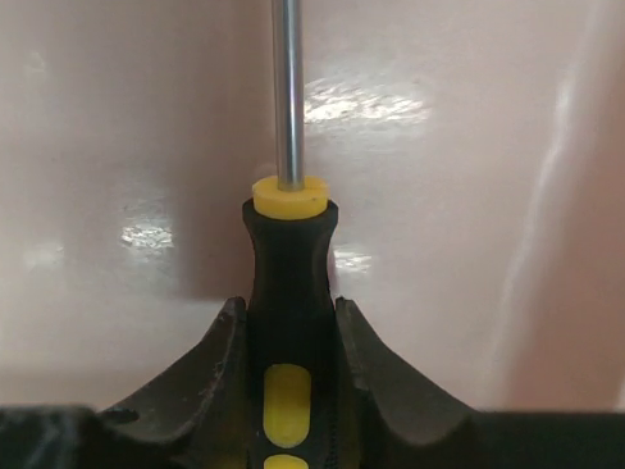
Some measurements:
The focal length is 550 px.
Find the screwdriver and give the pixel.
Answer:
<290, 263>
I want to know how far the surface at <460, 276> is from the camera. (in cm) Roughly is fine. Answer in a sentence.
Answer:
From the viewpoint of this photo, the surface at <460, 276> is 17 cm away.
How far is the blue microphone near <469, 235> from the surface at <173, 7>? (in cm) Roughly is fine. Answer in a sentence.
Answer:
No blue microphone in view, so I can't say.
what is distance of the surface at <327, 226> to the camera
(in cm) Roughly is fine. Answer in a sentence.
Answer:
The surface at <327, 226> is at a depth of 12 cm.
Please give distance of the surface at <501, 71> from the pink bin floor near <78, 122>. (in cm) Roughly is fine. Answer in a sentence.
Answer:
The actual distance between the surface at <501, 71> and the pink bin floor near <78, 122> is close to 10 cm.
